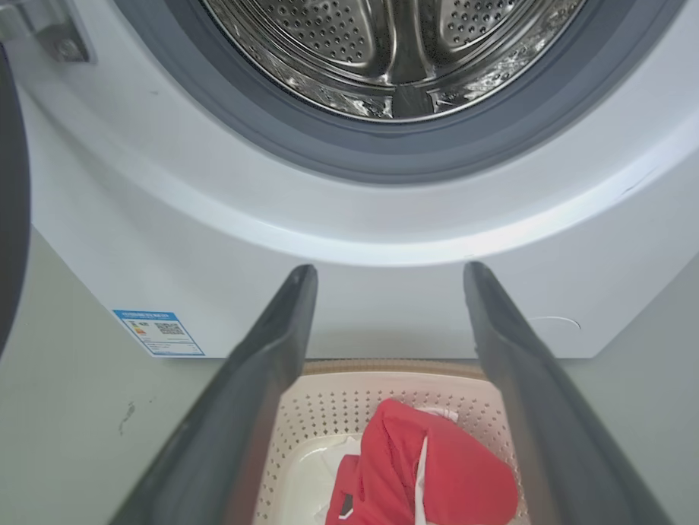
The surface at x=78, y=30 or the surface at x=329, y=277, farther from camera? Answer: surface at x=329, y=277
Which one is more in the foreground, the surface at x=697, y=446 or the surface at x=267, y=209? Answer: surface at x=267, y=209
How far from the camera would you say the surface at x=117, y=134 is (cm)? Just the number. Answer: 29.5
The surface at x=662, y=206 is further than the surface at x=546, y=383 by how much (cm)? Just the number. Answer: 21.0
